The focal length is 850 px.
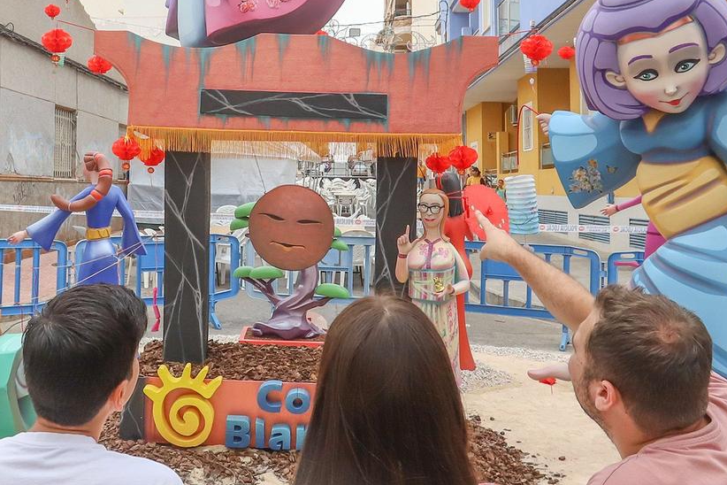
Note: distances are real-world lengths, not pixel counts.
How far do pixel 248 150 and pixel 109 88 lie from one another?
13126mm

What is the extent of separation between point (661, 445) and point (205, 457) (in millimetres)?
3710

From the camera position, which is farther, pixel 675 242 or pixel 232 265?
pixel 232 265

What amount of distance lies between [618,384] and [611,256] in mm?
7618

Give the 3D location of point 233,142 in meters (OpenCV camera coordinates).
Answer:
(-0.82, -0.63, 5.22)

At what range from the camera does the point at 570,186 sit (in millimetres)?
3758

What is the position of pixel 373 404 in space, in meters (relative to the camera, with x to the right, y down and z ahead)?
(0.01, 0.25, 1.39)

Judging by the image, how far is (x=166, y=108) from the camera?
4595 mm

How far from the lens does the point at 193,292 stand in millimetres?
5162

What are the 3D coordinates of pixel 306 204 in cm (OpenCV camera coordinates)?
(-38, -25, 540)

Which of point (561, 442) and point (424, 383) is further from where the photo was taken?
point (561, 442)

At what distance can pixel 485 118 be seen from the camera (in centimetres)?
2270

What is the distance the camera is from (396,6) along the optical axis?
1585 inches

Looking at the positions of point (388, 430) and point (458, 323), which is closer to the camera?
point (388, 430)

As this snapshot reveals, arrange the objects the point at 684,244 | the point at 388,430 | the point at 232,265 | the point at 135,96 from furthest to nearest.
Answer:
the point at 232,265 > the point at 135,96 > the point at 684,244 > the point at 388,430

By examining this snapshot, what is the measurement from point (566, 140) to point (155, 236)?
30.3ft

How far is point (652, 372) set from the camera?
5.16ft

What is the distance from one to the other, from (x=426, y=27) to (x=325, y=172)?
18.9 metres

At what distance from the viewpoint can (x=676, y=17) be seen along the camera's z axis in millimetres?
3209

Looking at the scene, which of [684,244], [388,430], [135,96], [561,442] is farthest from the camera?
[561,442]

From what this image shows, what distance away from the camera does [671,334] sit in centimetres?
159

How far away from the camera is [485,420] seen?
19.9ft

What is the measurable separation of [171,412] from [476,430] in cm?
193
